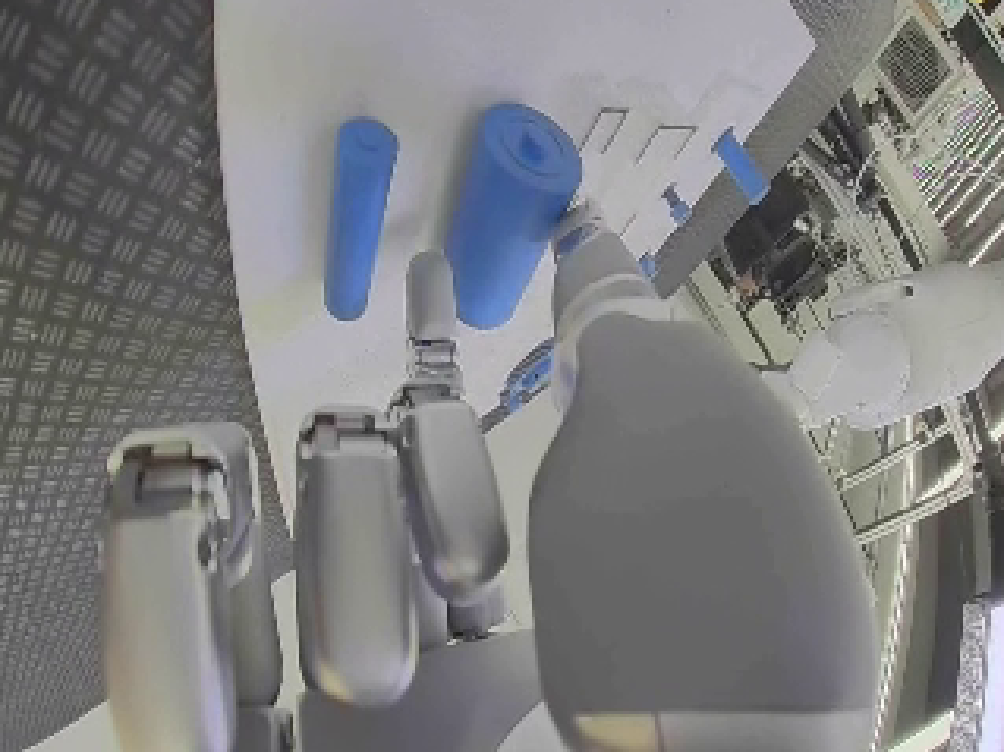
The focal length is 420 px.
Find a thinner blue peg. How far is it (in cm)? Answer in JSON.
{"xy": [363, 209], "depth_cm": 9.4}
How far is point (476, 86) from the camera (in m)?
0.107
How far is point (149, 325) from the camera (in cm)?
9.0
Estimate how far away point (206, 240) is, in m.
0.088
